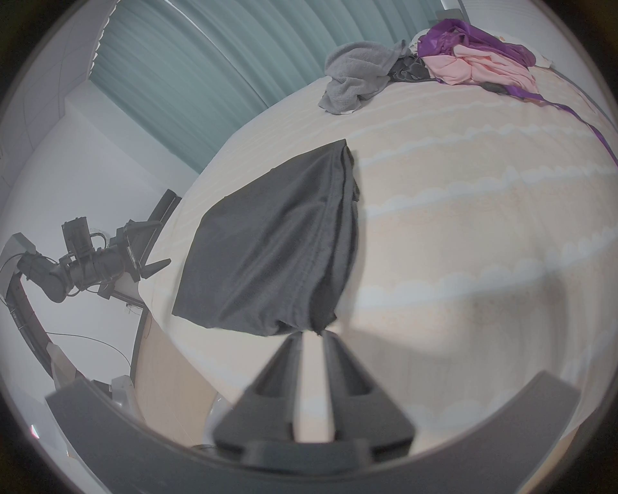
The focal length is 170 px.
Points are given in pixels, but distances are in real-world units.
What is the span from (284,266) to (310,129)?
316 millimetres

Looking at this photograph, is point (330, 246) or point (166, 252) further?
point (166, 252)

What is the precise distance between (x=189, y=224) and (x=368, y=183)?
1.730 feet

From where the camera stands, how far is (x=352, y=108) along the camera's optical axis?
0.843 ft

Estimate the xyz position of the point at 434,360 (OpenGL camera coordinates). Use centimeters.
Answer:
(7.0, -6.3, -6.7)

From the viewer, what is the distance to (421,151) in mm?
138

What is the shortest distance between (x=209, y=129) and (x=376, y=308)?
2.276m

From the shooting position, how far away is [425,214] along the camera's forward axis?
111 millimetres

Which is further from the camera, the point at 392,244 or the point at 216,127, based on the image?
the point at 216,127

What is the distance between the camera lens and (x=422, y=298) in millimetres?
88

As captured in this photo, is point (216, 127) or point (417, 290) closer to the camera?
point (417, 290)

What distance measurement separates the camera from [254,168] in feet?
1.161

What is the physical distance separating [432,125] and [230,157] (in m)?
0.711

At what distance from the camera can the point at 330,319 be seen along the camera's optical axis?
0.336 ft

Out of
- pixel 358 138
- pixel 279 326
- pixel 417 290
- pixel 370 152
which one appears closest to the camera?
pixel 417 290

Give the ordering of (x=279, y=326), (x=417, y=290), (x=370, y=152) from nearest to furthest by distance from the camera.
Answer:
(x=417, y=290) < (x=279, y=326) < (x=370, y=152)

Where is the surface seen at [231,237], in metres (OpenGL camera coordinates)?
(-0.093, 0.011, -0.189)

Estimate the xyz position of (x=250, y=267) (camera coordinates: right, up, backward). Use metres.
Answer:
(-0.054, -0.018, -0.150)

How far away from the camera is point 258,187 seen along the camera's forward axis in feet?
0.656

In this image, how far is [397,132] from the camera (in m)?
0.170

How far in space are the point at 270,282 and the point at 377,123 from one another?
0.851 ft

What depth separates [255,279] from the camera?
0.456 ft

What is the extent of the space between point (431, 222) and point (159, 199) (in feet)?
9.271
